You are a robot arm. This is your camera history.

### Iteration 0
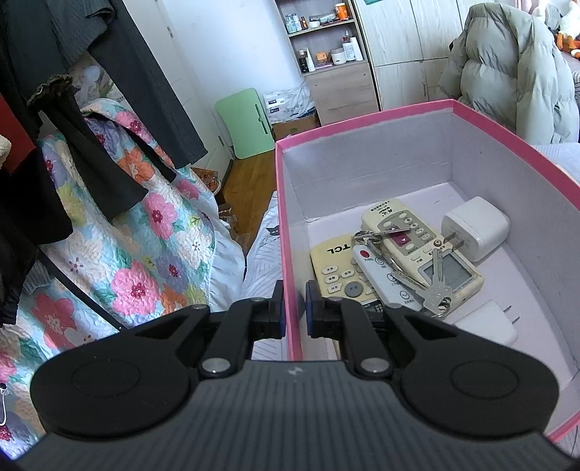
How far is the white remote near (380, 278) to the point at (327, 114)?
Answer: 182 centimetres

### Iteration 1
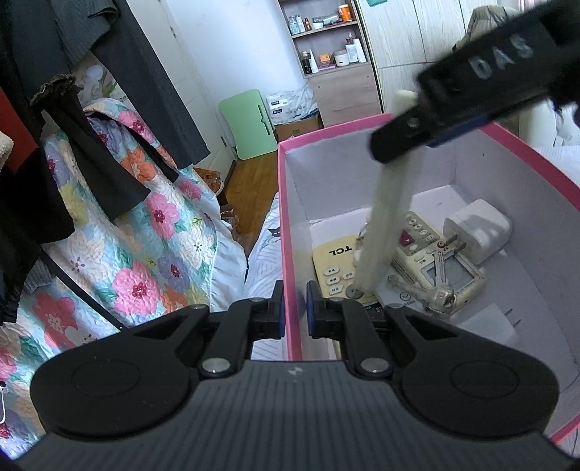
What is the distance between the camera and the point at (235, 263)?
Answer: 111 centimetres

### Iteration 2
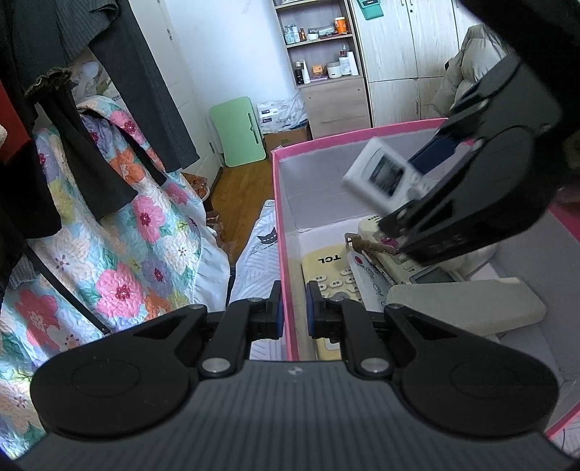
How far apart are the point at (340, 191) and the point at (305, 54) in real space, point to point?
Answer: 183 centimetres
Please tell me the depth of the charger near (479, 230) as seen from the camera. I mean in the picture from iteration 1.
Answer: 20 centimetres
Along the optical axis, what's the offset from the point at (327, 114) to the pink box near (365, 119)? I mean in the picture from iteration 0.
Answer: -157 centimetres
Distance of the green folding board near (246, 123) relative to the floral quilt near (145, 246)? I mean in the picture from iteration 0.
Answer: 166 centimetres
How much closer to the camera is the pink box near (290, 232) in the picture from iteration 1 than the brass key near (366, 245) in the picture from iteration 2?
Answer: 8 centimetres
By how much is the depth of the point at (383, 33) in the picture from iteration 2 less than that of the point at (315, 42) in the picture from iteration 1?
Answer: 26 centimetres
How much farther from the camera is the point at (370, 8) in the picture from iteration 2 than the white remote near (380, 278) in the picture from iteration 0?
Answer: 105 centimetres
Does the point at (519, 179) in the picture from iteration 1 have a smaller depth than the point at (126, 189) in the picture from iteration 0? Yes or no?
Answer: yes
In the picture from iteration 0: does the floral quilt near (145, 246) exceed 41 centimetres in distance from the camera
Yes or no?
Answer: yes
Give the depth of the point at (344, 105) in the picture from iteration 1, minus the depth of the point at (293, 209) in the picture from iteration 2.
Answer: 145 centimetres
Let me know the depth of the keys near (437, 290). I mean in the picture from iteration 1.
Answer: 18 centimetres
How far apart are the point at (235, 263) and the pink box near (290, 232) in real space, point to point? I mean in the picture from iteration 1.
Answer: 98 centimetres
